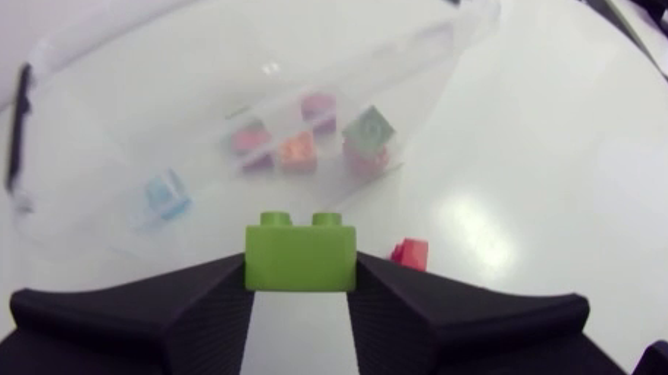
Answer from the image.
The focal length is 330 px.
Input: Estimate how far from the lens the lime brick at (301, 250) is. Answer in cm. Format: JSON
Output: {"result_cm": 9.8}
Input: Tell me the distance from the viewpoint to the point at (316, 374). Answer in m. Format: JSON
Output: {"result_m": 0.219}
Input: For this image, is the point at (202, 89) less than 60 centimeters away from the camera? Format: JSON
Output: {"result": true}
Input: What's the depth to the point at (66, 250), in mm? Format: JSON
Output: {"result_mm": 89}
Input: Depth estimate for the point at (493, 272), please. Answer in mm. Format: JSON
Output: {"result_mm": 259}
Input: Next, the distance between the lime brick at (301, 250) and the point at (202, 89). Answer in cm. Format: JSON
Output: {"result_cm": 24.5}
